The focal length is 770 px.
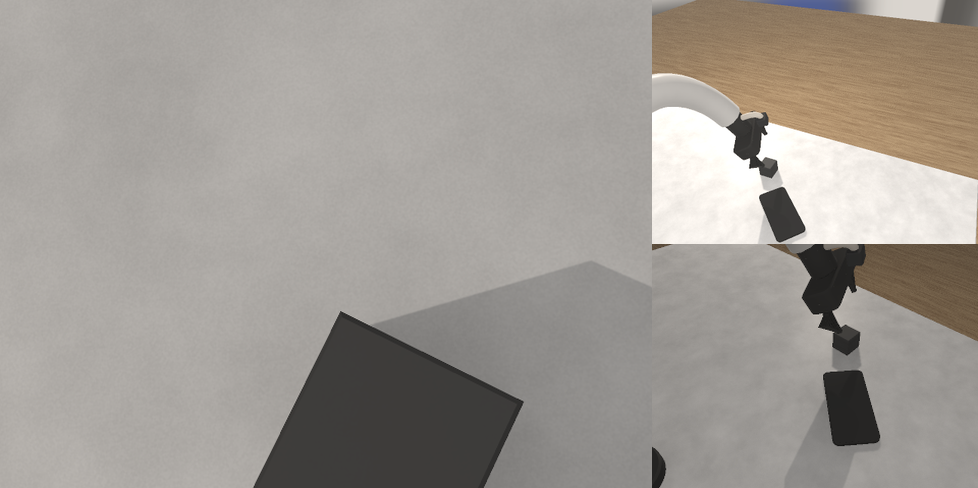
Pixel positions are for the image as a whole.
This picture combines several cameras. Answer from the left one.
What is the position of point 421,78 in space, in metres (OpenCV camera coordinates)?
(0.025, -0.043, 0.202)

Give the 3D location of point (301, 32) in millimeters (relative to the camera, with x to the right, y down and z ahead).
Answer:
(-7, -58, 211)

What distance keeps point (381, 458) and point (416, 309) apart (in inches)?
2.03

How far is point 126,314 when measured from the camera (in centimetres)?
20.4

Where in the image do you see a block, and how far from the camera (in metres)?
(388, 418), 0.149 metres

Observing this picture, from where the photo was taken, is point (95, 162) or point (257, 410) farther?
point (95, 162)

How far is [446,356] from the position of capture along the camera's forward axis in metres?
0.19

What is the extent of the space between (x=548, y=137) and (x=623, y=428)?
7.2cm

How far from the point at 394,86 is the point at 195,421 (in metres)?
0.10

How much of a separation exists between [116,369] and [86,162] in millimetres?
58

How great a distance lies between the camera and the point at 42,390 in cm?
20.4

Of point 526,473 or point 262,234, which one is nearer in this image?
point 526,473

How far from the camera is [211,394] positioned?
19.6cm

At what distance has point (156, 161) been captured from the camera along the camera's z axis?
0.21 meters

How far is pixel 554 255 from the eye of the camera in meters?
0.19

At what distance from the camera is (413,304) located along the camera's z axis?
0.629 ft

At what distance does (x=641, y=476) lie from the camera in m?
0.18
